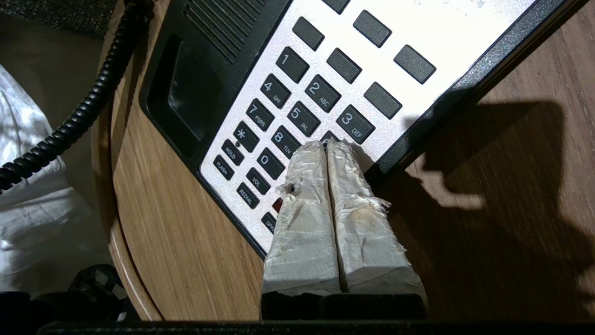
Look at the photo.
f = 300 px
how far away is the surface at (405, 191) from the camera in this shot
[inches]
Its depth is about 6.2 in.
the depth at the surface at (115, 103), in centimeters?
Depth: 24.9 cm.
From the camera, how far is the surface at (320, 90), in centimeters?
Maybe 12.8 cm.
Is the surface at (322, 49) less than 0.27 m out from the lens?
yes
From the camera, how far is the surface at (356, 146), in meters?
It's roughly 0.125 m from the lens.
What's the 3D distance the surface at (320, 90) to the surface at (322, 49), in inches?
Straight line: 0.7 in.
